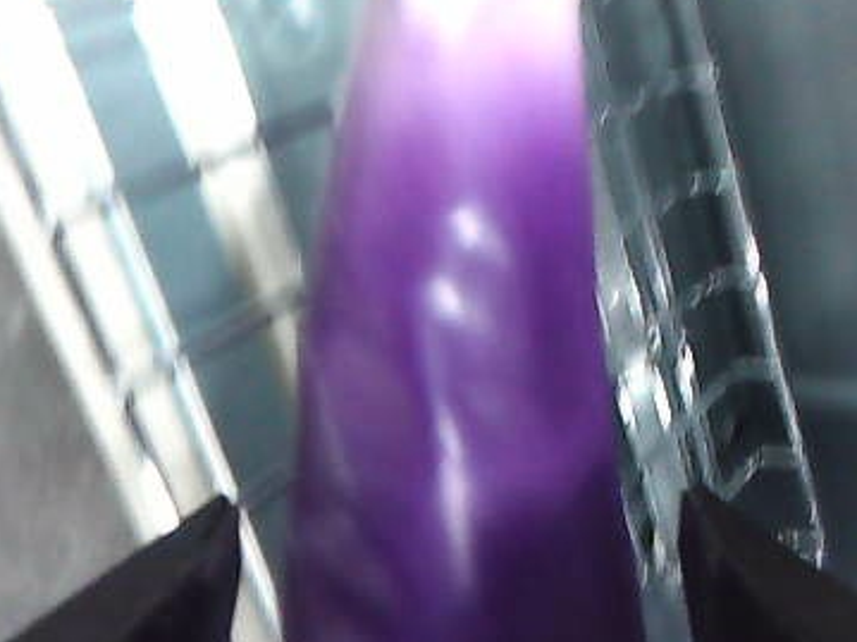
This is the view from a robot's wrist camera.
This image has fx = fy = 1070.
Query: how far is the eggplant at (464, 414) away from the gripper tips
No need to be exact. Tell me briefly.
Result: Straight-line range from the fingertips to the eggplant at (464, 414): 3 cm.
